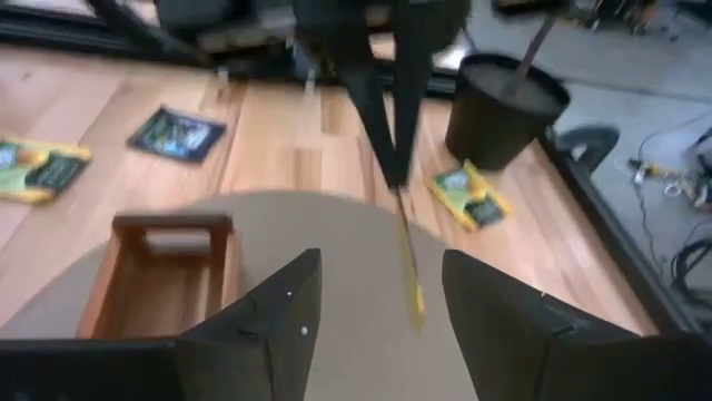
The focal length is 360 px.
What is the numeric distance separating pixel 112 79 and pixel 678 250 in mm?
2200

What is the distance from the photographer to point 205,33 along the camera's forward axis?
5.92 inches

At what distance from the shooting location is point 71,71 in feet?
1.337

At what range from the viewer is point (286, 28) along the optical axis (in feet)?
0.539

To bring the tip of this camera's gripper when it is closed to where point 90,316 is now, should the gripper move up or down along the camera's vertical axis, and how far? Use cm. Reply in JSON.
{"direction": "down", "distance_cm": 4.3}

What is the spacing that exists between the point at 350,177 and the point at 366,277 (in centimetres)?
11.7

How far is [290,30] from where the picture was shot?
165mm

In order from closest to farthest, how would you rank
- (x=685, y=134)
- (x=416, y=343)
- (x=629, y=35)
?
(x=416, y=343), (x=685, y=134), (x=629, y=35)

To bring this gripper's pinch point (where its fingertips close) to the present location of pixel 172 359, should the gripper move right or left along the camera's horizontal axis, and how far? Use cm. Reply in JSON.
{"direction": "left", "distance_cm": 2.8}

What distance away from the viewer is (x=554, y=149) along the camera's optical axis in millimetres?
453

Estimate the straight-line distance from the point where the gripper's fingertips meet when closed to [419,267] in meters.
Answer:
0.213

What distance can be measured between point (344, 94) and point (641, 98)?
3.242 m

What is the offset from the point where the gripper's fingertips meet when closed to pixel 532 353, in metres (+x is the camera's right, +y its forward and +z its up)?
(0.022, -0.045, -0.009)

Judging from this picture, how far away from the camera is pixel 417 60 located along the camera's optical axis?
15.1 centimetres

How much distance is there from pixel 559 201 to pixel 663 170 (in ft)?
7.580

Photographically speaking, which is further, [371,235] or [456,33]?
[371,235]

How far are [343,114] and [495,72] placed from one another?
0.591 ft

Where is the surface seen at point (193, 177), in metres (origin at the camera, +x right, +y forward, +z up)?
(-0.149, 0.336, 0.023)

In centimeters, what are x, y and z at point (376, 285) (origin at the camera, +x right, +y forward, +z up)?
(1.9, 29.4, -6.7)

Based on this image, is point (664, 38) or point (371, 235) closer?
point (371, 235)

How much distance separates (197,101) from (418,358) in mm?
354

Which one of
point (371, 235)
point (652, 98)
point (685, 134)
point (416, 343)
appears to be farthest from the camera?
point (652, 98)

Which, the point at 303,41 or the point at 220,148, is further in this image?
the point at 220,148

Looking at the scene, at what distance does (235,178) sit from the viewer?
1.129 feet

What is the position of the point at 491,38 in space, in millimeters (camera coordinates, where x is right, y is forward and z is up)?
(1132, 2950, 1346)

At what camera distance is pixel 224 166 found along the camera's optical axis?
13.88 inches

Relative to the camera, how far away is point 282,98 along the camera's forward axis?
1.462 ft
